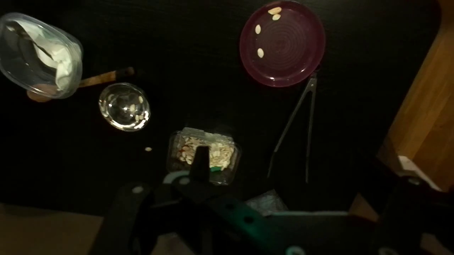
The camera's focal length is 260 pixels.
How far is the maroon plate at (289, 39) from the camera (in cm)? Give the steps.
True size ≈ 18.3 cm
Edge pixels: (239, 44), (324, 44)
Size in pixels = 324 - 239 = 85 px
Distance = focal length · true size / size in pixels = 260 · 18.3 / 85 = 56.0 cm
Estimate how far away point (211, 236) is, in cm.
9.8
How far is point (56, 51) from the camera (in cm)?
59.4
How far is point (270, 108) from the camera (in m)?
0.657
